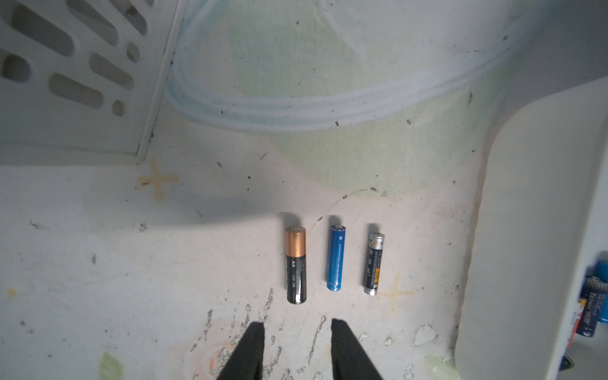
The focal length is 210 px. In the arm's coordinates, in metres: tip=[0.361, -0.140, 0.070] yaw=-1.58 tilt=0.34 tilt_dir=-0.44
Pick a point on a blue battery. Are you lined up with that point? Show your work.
Blue battery: at (338, 230)
Going straight down, the gripper lands at: (288, 269)
Error right in the image ≈ 0.035 m
Error up in the image ≈ 0.022 m
Image right, in the arm's axes = (cos(yaw), sin(yaw)) = (cos(-1.58), sin(-1.58)) = (-0.009, -1.000)
Image up, in the arm's axes = (-sin(yaw), cos(yaw)) = (1.000, -0.009)
Move = error right × image right + error up × image up = 0.035 × (-0.009, -1.000) + 0.022 × (1.000, -0.009) = (0.022, -0.035) m
New position = tip + move = (0.361, -0.140) + (0.022, -0.035) = (0.383, -0.175) m
Length of the move = √(0.022² + (-0.035)²) = 0.041 m
Lined up (within 0.02 m)? 0.041 ≥ 0.02, so no
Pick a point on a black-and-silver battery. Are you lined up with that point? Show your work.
Black-and-silver battery: at (376, 238)
Going straight down, the gripper lands at: (288, 269)
Error right in the image ≈ 0.063 m
Error up in the image ≈ 0.016 m
Image right, in the arm's axes = (cos(yaw), sin(yaw)) = (cos(-1.58), sin(-1.58)) = (-0.009, -1.000)
Image up, in the arm's axes = (-sin(yaw), cos(yaw)) = (1.000, -0.009)
Move = error right × image right + error up × image up = 0.063 × (-0.009, -1.000) + 0.016 × (1.000, -0.009) = (0.015, -0.063) m
New position = tip + move = (0.361, -0.140) + (0.015, -0.063) = (0.376, -0.203) m
Length of the move = √(0.015² + (-0.063)²) = 0.065 m
Lined up (within 0.02 m)? 0.065 ≥ 0.02, so no
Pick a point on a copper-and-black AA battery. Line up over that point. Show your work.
Copper-and-black AA battery: at (294, 232)
Going straight down, the gripper lands at: (288, 269)
Error right in the image ≈ 0.004 m
Error up in the image ≈ 0.023 m
Image right, in the arm's axes = (cos(yaw), sin(yaw)) = (cos(-1.58), sin(-1.58)) = (-0.009, -1.000)
Image up, in the arm's axes = (-sin(yaw), cos(yaw)) = (1.000, -0.009)
Move = error right × image right + error up × image up = 0.004 × (-0.009, -1.000) + 0.023 × (1.000, -0.009) = (0.023, -0.004) m
New position = tip + move = (0.361, -0.140) + (0.023, -0.004) = (0.384, -0.144) m
Length of the move = √(0.023² + (-0.004)²) = 0.023 m
Lined up before moving (within 0.02 m)? 0.023 ≥ 0.02, so no
